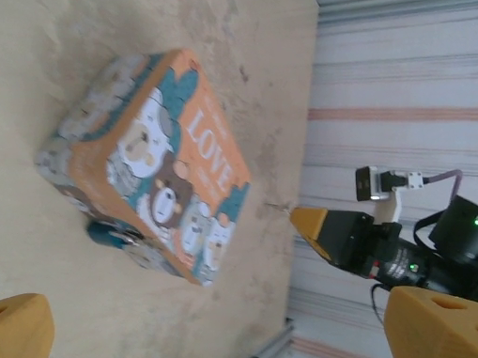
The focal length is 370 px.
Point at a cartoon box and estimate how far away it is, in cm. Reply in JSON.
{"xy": [145, 157], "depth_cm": 24.4}
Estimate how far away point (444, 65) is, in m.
0.739
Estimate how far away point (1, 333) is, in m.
0.074
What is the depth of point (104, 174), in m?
0.217
